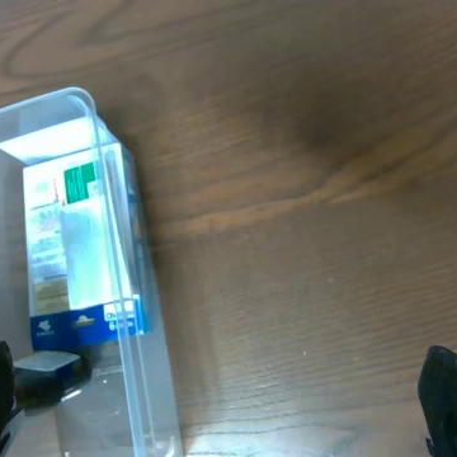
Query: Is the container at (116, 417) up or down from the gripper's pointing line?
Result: Down.
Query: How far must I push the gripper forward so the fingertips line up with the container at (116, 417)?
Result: 0.183 m.
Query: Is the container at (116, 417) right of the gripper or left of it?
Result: Left.
